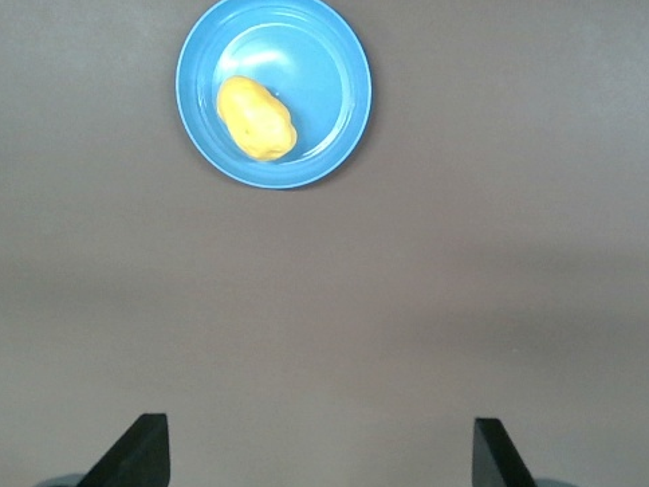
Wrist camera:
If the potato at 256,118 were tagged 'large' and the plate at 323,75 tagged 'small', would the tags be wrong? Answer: yes
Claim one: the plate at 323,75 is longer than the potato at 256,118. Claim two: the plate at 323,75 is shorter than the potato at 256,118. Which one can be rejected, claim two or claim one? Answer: claim two
